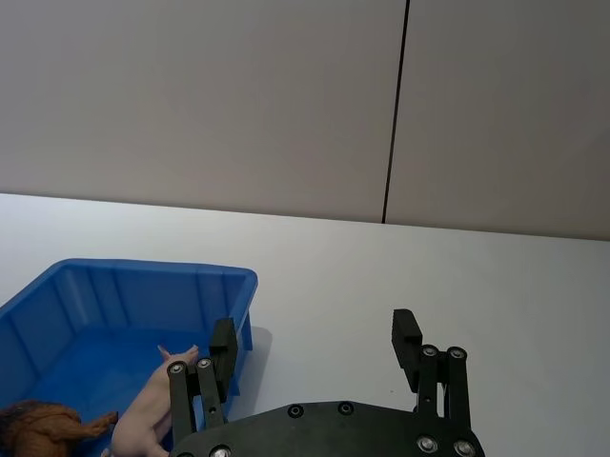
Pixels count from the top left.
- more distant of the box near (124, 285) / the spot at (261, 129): the spot at (261, 129)
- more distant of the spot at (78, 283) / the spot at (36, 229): the spot at (36, 229)
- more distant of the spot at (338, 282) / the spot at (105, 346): the spot at (338, 282)
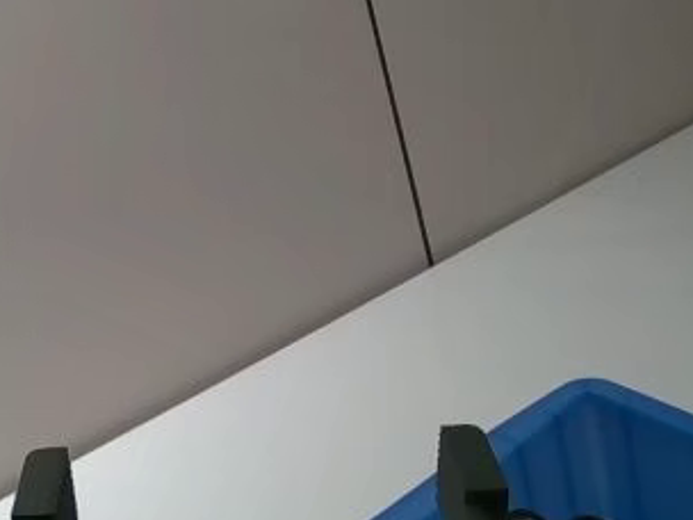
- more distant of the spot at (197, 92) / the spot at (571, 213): the spot at (571, 213)
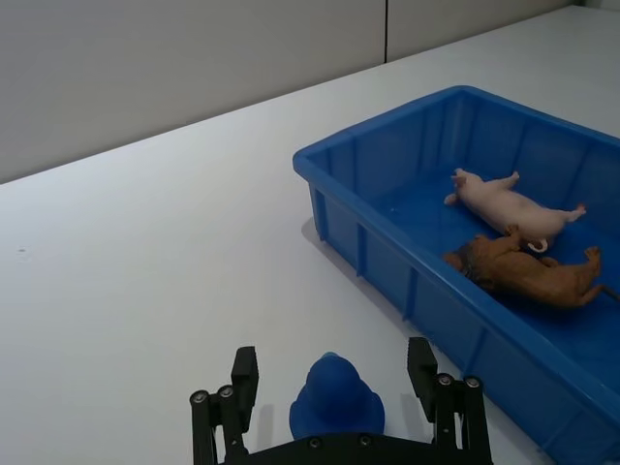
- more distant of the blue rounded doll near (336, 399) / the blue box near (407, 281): the blue box
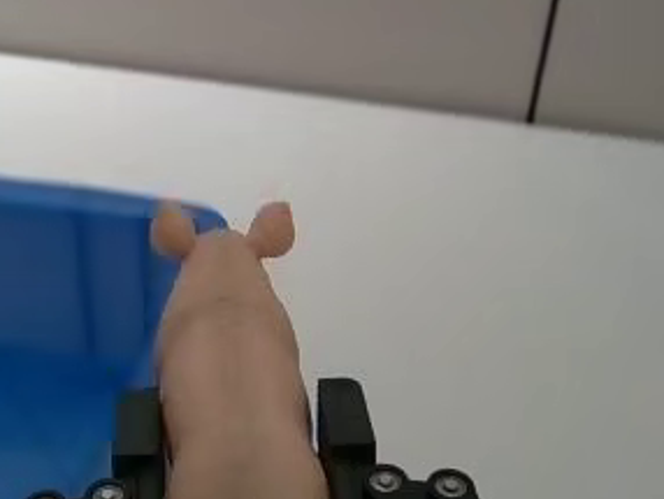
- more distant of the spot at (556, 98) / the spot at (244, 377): the spot at (556, 98)
